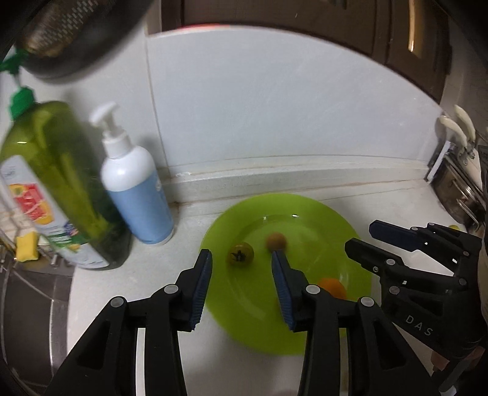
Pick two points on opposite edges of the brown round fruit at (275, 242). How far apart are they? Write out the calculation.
Physical size ≈ 2.7 cm
Opposite edges: (265, 243), (286, 241)
Size in the image = √((286 - 265)² + (243 - 241)²) = 21 px
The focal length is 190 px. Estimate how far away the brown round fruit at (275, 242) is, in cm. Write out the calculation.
Depth = focal length · physical size / size in the image = 190 · 2.7 / 21 = 24.4 cm
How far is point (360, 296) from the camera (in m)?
0.175
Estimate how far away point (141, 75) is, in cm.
15.2
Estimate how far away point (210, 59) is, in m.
0.160
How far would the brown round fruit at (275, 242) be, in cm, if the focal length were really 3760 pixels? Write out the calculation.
Depth = focal length · physical size / size in the image = 3760 · 2.7 / 21 = 483.4 cm
